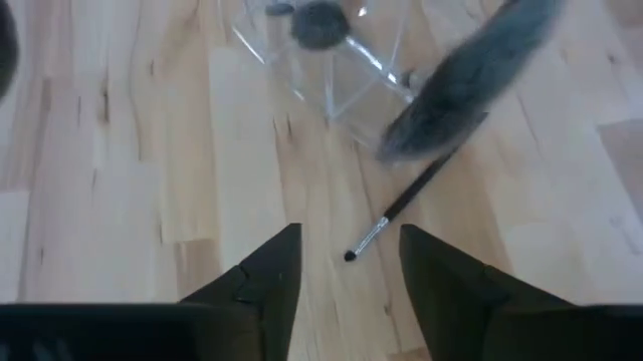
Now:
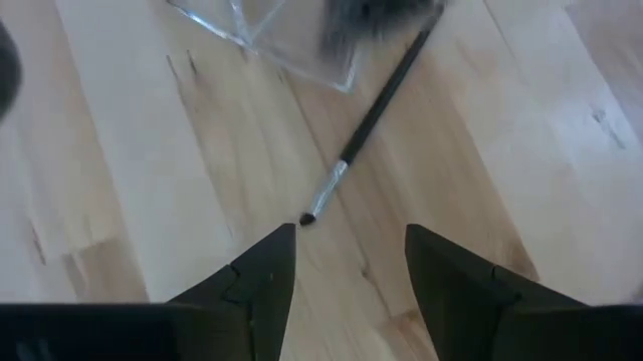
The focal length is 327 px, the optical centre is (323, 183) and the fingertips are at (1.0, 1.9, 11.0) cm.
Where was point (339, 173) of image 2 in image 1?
[380, 226]
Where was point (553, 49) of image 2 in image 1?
[580, 159]
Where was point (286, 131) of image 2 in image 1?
[347, 187]
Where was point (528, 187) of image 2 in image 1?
[541, 270]
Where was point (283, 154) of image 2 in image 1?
[341, 204]
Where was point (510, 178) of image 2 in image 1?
[525, 260]
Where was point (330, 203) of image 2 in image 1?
[369, 246]
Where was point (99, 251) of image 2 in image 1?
[199, 245]
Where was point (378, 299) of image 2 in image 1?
[393, 332]
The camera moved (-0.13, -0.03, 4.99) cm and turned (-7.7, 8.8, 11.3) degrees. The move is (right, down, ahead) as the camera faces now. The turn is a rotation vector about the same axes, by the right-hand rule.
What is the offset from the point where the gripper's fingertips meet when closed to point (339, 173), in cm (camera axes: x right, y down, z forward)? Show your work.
Same point in image 1: (380, 226)
Lens distortion: small
With the camera's turn undone = (380, 226) rotated by (7.7, -8.8, -11.3) degrees = (332, 175)
Disparity in x = 332 - 339 = -7 px, too small to triangulate
Estimated depth ≈ 16.1 cm
Right of the camera = (x - centre x) * depth / focal length = (339 - 323) * 16.1 / 327 = 0.8 cm
Down from the camera = (y - centre y) * depth / focal length = (173 - 183) * 16.1 / 327 = -0.5 cm
From the fingertips = (right, down, depth) - fingertips = (0.8, -0.5, 16.1) - (1.0, 1.9, 11.0) = (-0.2, -2.4, 5.1) cm
If I closed now, would that point be between the fingertips? no
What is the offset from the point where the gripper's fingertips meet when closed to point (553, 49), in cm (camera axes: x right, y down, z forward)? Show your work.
Same point in image 1: (580, 159)
Lens distortion: small
With the camera's turn undone = (580, 159) rotated by (7.7, -8.8, -11.3) degrees = (500, 77)
Disparity in x = 500 - 553 = -53 px
Pixels from centre = 500 - 323 = 177 px
Depth = (focal length * move right - pixels from centre * move ahead) / disparity = (327 * (-0.13) - 177 * 4.99) / (-53) = (-42.51 - 883.23) / (-53) = -925.74 / (-53) = 17.5 cm
Right of the camera ≈ 12.5 cm
Down from the camera ≈ -7.3 cm
From the fingertips = (right, down, depth) - fingertips = (12.5, -7.3, 17.5) - (1.0, 1.9, 11.0) = (11.5, -9.2, 6.5) cm
If I closed now, would that point be between the fingertips? no
